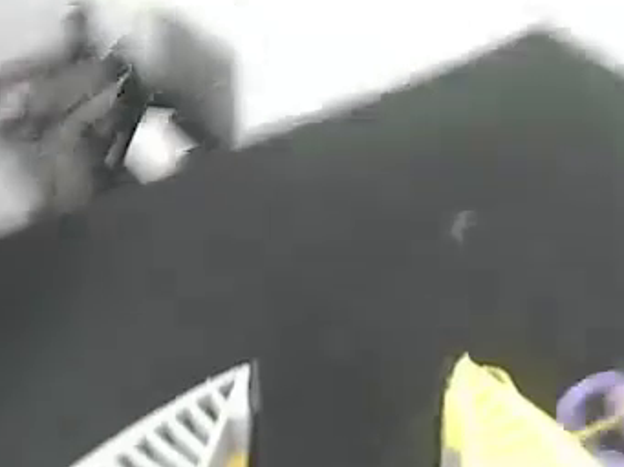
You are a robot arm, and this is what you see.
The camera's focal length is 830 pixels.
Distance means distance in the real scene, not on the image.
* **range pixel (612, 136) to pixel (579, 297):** 15.9 centimetres
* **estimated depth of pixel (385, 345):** 48.4 centimetres
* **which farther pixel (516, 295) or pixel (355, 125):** Pixel (355, 125)
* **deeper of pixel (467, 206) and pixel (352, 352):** Pixel (467, 206)
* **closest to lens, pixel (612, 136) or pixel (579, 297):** Pixel (579, 297)
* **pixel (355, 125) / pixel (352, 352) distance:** 19.2 centimetres
